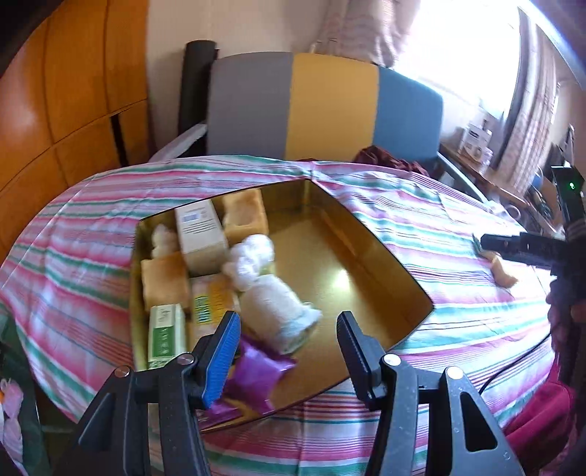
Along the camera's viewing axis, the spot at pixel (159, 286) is 8.4 inches out.
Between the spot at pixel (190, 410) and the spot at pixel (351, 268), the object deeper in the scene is the spot at pixel (351, 268).
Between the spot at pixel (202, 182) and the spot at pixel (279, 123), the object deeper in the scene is the spot at pixel (279, 123).
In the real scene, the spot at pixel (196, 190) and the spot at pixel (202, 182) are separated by 1.2 inches, point to point.
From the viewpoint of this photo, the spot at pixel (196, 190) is 16.3 inches away.
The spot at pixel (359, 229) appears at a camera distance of 11.0 inches.
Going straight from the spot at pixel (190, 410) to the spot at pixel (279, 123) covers 40.1 inches.
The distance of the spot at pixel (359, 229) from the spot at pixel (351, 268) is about 2.1 inches.
